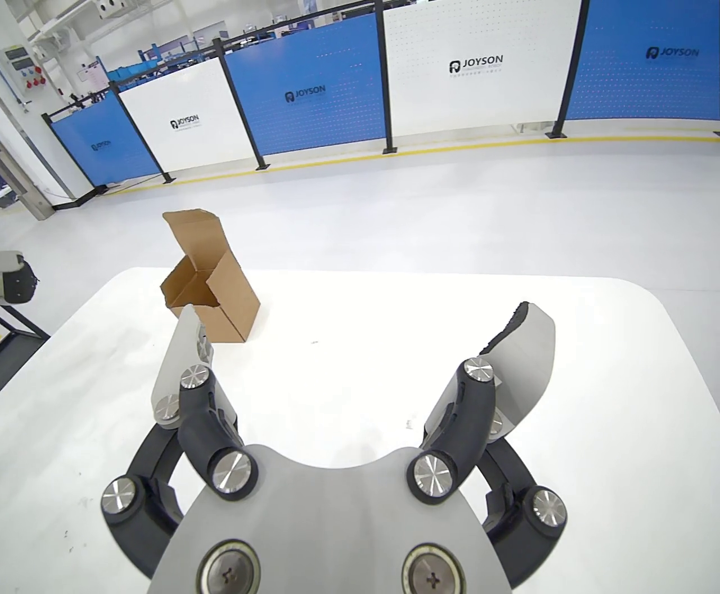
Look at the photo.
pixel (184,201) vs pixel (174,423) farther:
Pixel (184,201).
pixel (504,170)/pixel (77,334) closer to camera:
Pixel (77,334).
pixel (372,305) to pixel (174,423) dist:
1.1 ft.
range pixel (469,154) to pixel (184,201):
8.9 ft.
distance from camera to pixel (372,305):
1.3 ft.
